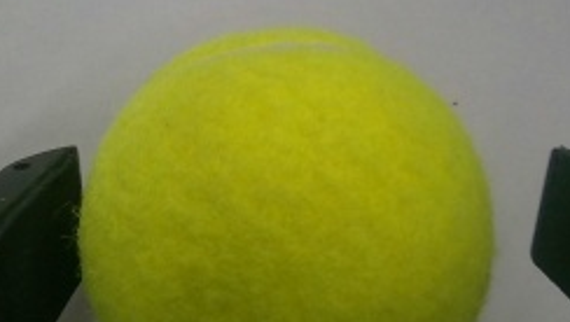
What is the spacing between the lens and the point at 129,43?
12.7 cm

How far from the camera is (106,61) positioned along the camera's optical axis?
0.406 feet

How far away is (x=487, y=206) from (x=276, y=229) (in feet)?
0.11

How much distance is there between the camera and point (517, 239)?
140mm

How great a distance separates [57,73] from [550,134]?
0.14 m

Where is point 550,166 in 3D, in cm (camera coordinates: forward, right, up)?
(9.7, 4.9, -0.1)

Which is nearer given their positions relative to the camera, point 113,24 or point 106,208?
point 106,208

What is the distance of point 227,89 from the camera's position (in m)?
0.06

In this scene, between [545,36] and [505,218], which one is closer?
[505,218]

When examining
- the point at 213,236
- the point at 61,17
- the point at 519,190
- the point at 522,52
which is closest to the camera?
the point at 213,236

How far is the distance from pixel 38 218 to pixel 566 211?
0.09 meters

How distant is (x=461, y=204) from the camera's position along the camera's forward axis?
2.54 inches

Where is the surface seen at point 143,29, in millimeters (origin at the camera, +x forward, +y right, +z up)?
(130, -37, 34)

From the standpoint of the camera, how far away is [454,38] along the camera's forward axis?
0.16 metres

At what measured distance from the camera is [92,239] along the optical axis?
66mm

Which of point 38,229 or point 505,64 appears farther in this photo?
point 505,64

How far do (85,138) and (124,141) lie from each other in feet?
0.19

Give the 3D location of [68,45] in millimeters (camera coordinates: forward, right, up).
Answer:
(122, -54, 29)

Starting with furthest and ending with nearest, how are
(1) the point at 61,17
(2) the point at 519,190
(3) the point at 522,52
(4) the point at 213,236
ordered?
(3) the point at 522,52 > (2) the point at 519,190 > (1) the point at 61,17 > (4) the point at 213,236

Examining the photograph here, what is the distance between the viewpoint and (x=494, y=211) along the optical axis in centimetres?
14.2

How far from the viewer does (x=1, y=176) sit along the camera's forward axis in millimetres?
80

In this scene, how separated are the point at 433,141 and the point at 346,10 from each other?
0.10 metres
